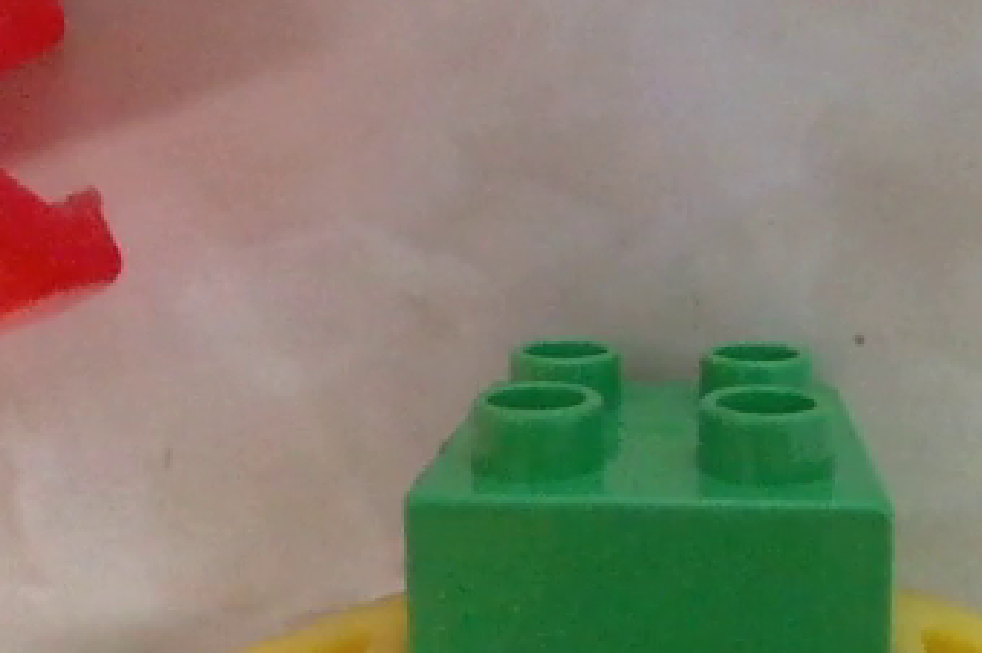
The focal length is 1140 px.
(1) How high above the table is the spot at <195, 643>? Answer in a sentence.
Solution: The spot at <195, 643> is 0.000 m above the table.
